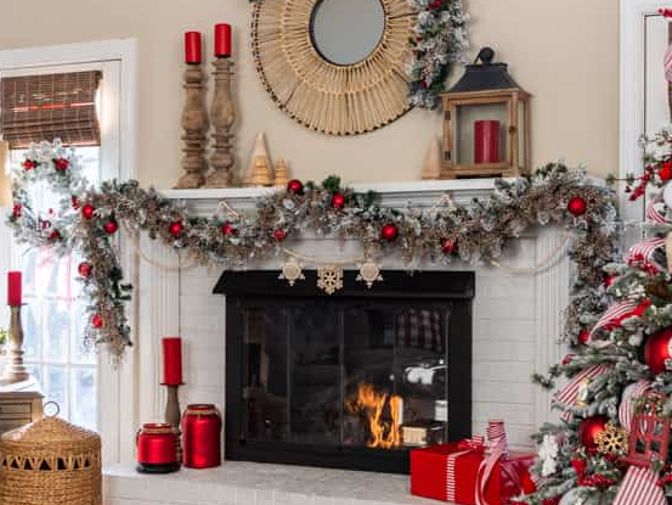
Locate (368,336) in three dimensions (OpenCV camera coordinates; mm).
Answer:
(129, 332, 4555)

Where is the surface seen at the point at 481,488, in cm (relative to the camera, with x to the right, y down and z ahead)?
(49, 80, 390)

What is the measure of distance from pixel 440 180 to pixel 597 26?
80cm

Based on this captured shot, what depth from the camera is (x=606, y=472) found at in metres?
3.07

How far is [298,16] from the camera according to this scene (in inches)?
187

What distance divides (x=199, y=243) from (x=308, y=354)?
636 millimetres

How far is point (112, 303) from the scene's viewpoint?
495 centimetres

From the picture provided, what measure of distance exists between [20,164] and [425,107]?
2.01 metres

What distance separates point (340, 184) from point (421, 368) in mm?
789

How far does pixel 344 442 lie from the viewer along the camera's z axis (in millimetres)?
4584

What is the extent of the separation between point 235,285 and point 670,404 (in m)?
2.16

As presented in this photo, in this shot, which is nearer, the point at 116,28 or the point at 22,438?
the point at 22,438

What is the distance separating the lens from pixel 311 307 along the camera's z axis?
15.2ft

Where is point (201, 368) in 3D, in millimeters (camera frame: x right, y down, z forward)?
(-572, 490, 4866)

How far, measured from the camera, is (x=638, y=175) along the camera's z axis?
4.17 meters

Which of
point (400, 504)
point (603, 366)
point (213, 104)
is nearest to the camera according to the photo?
point (603, 366)

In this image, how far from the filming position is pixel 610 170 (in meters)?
4.27

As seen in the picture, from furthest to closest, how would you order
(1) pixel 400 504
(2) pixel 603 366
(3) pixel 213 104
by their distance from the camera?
1. (3) pixel 213 104
2. (1) pixel 400 504
3. (2) pixel 603 366

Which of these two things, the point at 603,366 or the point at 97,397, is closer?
the point at 603,366

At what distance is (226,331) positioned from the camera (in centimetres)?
479

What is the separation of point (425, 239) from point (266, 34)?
1175mm

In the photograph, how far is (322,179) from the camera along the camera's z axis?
186 inches

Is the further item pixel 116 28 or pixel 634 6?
pixel 116 28
